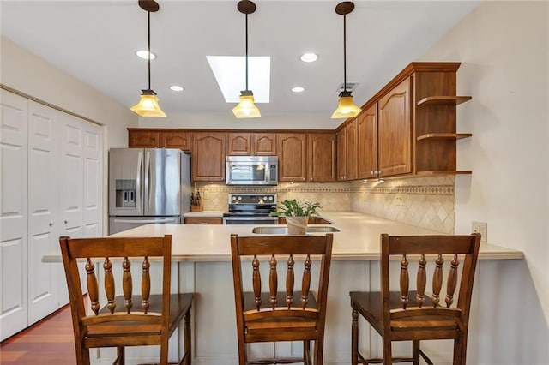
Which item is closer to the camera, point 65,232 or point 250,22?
point 250,22

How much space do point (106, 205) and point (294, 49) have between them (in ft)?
9.23

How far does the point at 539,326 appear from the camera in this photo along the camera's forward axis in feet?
4.55

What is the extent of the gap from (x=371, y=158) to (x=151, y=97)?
1909 millimetres

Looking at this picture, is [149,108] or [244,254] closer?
[244,254]

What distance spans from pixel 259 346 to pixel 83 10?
2327mm

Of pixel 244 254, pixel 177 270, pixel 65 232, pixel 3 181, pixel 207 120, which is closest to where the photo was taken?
pixel 244 254

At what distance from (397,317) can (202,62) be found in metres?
2.34

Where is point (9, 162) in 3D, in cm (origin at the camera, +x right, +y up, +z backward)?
(-207, 16, -221)

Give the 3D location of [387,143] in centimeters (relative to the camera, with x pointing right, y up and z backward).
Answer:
(90, 31, -226)

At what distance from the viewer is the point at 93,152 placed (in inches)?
128

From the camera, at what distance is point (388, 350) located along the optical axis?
1216mm

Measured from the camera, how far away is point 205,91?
10.5 feet

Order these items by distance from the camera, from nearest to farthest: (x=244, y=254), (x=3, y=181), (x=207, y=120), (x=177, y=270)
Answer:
(x=244, y=254) → (x=177, y=270) → (x=3, y=181) → (x=207, y=120)

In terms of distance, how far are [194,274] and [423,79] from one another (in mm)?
1887

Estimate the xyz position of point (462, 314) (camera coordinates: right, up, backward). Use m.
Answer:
(0.82, -0.57, -1.24)

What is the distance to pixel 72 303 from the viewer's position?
1155 millimetres

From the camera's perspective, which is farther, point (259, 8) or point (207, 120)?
point (207, 120)

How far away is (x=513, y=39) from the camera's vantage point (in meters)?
1.48

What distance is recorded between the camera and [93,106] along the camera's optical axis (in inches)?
125

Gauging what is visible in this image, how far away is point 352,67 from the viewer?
255 cm

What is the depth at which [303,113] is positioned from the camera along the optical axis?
13.8ft

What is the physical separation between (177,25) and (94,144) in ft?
6.90
